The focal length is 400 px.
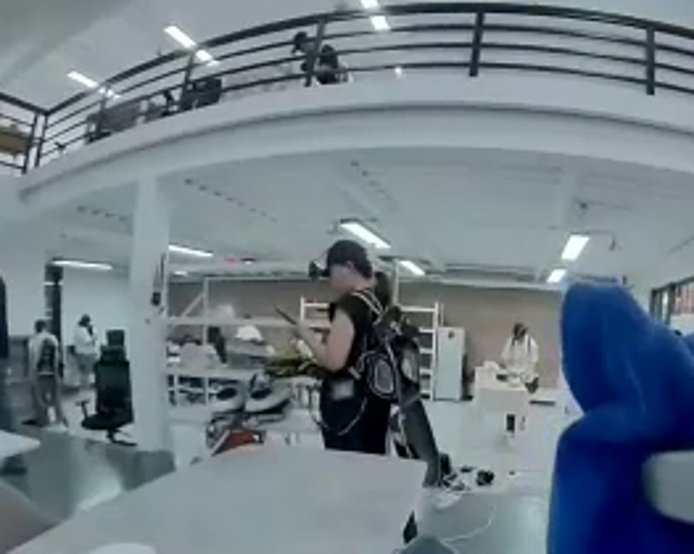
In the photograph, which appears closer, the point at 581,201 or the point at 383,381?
the point at 383,381

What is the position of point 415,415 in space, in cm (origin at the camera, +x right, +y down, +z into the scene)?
(28.4, 61.4, 172.3)

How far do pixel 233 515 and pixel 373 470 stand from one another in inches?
15.43

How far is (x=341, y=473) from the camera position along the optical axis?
0.971 m

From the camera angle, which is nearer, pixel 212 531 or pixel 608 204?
pixel 212 531

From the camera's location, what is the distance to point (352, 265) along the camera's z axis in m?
1.852

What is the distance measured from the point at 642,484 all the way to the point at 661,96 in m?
3.333

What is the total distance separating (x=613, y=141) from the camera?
2229mm

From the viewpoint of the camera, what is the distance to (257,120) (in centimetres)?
321.0

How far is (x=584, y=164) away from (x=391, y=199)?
2.364 metres

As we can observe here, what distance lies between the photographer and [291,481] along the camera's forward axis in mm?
926

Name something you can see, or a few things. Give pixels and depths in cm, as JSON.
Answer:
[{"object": "cloth", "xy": [647, 460], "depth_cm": 8.6}]

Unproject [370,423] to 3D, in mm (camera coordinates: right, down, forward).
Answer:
(76, 612, 1658)

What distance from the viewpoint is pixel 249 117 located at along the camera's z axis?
10.487 ft

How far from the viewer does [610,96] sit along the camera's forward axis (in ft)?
7.270

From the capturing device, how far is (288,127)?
313.6cm

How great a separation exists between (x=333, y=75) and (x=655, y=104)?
2349mm

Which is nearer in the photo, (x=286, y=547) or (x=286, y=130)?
(x=286, y=547)
